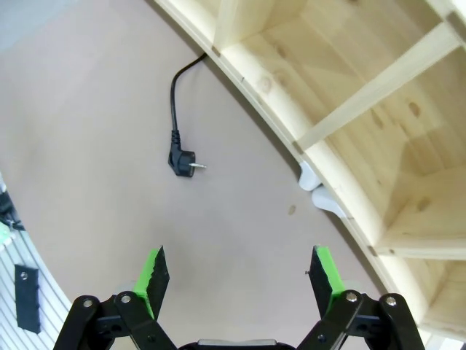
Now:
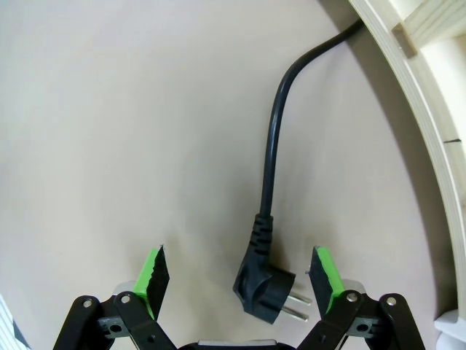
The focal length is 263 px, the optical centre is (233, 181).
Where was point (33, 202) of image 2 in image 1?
[56, 159]
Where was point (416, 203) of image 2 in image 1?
[250, 120]
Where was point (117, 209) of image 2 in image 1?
[107, 148]
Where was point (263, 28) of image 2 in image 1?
[163, 63]
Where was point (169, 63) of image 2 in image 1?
[124, 83]
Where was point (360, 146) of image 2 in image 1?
[213, 101]
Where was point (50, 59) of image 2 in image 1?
[59, 88]
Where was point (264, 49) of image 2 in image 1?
[165, 71]
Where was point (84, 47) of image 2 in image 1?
[80, 80]
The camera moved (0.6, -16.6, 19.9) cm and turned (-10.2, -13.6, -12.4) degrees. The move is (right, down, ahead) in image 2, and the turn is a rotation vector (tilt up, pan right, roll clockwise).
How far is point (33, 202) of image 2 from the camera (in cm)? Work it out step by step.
Same point in image 1: (56, 159)
Lens distortion: too large to triangulate
Estimated depth ≈ 18.2 cm
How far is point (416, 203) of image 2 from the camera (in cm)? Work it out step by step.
Same point in image 1: (250, 120)
Lens distortion: too large to triangulate
Estimated depth ≈ 17.0 cm
